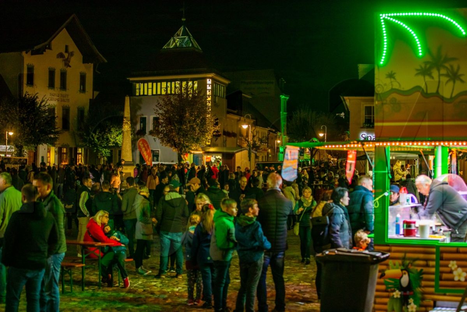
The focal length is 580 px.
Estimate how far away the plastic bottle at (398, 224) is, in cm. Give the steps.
Edge pixels: (398, 213), (398, 235)
Real size ≈ 30.3 cm
Apparent size = 235 - 213 = 22 px
Depth = focal length * real size / apparent size = 580 * 30.3 / 22 = 798.8 cm
